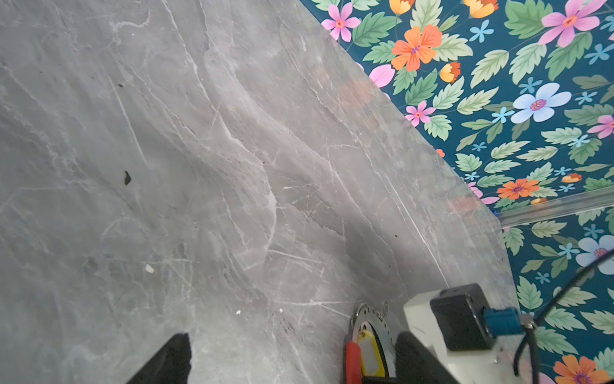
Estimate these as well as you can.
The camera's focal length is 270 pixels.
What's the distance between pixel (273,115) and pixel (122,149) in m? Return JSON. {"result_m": 0.150}
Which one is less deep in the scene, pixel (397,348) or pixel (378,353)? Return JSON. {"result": "pixel (397,348)"}
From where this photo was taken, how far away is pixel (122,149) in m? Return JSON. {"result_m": 0.180}
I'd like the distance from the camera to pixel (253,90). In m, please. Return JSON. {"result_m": 0.281}
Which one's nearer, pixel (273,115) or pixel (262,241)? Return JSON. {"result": "pixel (262,241)"}
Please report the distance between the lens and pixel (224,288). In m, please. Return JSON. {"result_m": 0.199}
